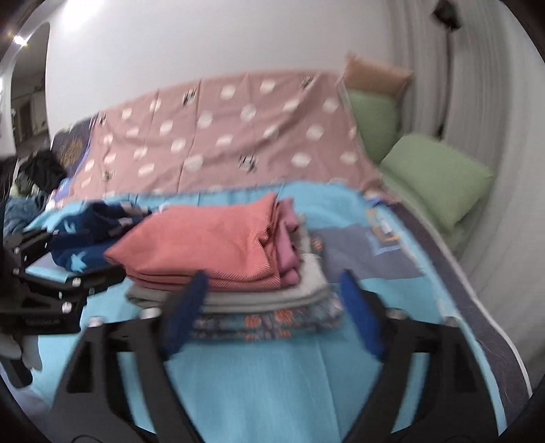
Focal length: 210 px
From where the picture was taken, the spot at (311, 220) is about 17 inches away.
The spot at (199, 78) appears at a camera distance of 35 inches.
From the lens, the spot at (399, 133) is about 40 inches away.
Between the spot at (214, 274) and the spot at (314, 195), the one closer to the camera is the spot at (214, 274).
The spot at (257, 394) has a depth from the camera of 5 inches.
